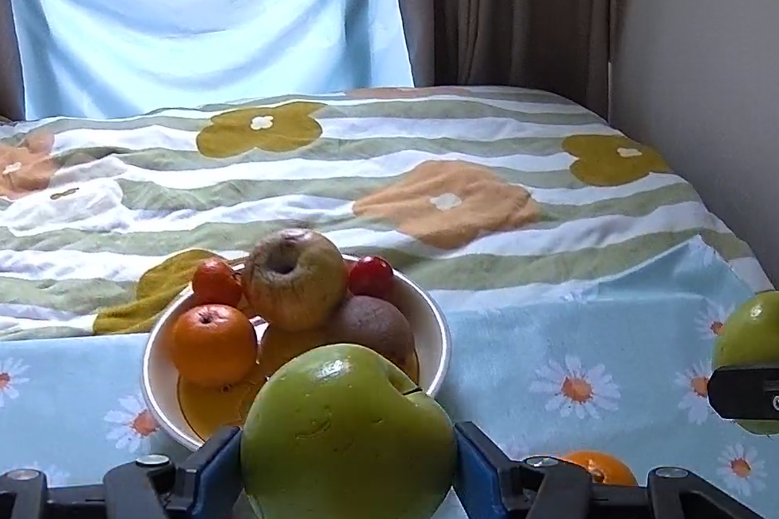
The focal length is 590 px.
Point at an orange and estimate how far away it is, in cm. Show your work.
Position in the image: (214, 339)
Edge pixels: (171, 349), (256, 341)
Size in pixels = sqrt((256 - 171)^2 + (349 - 341)^2) = 85 px
True size: about 5.6 cm
Depth = focal length * true size / size in pixels = 590 * 5.6 / 85 = 38.9 cm
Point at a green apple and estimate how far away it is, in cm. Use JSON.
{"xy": [347, 456], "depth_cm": 12.0}
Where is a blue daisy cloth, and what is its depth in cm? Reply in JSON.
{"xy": [606, 367], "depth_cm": 38.2}
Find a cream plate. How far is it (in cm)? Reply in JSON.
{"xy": [430, 328], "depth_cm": 38.4}
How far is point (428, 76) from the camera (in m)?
1.502
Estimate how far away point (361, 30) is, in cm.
152.4
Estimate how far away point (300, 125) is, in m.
1.144
